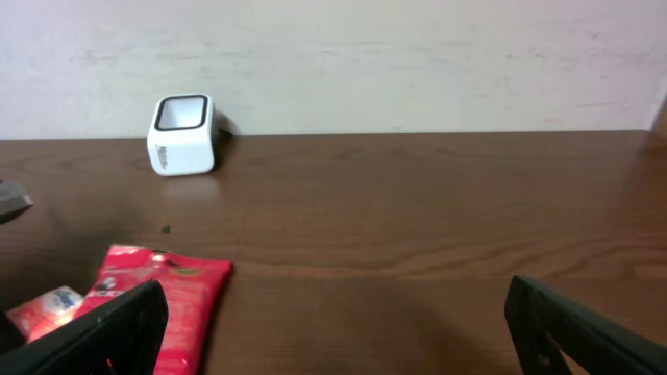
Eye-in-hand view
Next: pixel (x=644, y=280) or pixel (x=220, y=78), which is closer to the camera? pixel (x=644, y=280)
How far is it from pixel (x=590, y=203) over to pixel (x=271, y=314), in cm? 40.0 cm
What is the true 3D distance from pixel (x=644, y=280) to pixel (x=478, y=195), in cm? 17.6 cm
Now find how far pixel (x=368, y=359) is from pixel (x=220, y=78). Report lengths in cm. 49.2 cm
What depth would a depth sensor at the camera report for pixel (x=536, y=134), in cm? 58.7 cm
